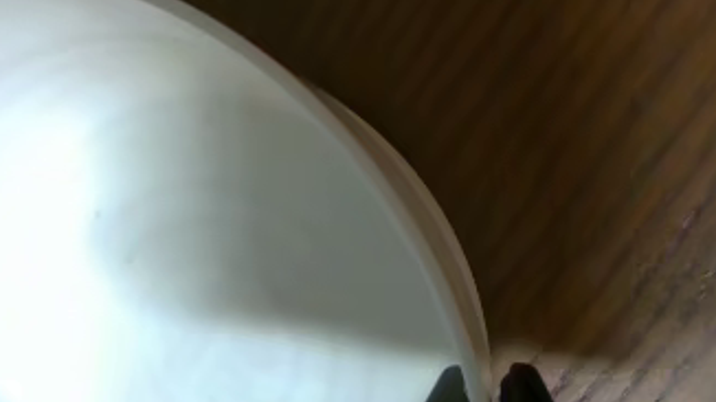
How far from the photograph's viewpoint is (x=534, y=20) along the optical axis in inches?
4.15

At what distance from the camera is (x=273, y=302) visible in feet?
0.417

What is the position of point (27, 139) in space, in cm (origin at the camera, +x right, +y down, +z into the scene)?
(-5.5, -1.1, 13.2)

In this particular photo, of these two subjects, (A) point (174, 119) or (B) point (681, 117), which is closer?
(B) point (681, 117)

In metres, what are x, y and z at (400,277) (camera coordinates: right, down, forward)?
(0.007, 0.012, 0.118)

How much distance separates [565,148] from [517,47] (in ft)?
0.057

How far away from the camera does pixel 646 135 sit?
103 mm

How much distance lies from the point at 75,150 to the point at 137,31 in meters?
0.025

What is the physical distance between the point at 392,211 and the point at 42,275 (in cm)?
6.9

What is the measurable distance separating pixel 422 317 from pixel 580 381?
0.028 m

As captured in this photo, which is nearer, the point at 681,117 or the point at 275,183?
the point at 681,117

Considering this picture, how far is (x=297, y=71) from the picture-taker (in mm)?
120

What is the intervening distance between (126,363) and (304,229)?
0.045m

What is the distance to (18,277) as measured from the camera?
0.142 metres

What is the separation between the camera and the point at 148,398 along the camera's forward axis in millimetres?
141

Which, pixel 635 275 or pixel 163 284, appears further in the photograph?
pixel 163 284

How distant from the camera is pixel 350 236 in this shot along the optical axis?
0.119 metres

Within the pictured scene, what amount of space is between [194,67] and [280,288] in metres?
0.039

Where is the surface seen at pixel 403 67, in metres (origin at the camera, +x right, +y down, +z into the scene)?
(0.008, -0.021, 0.114)

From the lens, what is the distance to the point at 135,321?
13.8 cm

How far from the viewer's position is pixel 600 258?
109 millimetres
